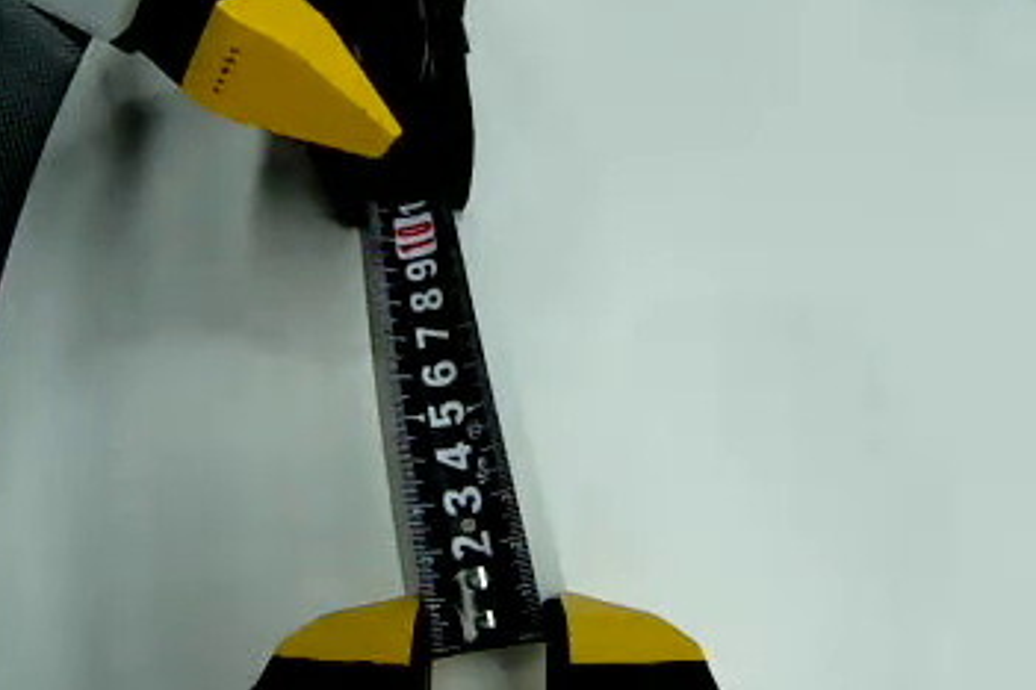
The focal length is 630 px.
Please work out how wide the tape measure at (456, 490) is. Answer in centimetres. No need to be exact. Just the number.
2

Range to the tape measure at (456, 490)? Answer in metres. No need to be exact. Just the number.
0.11

